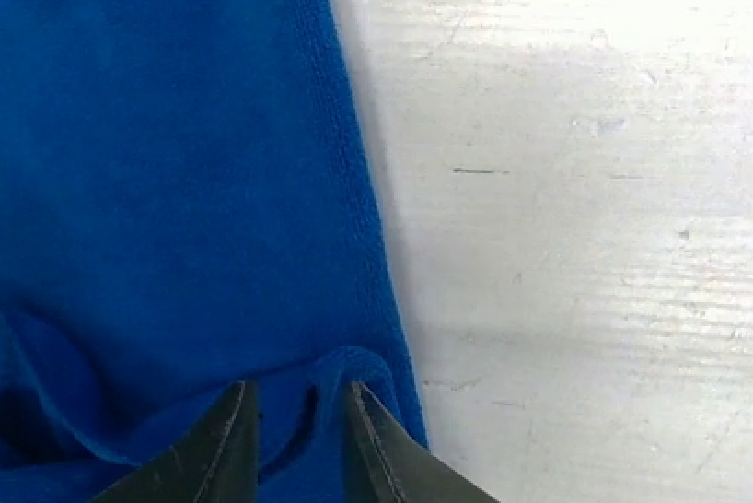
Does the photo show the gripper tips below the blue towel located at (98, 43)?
Yes
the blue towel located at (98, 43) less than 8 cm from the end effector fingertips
No
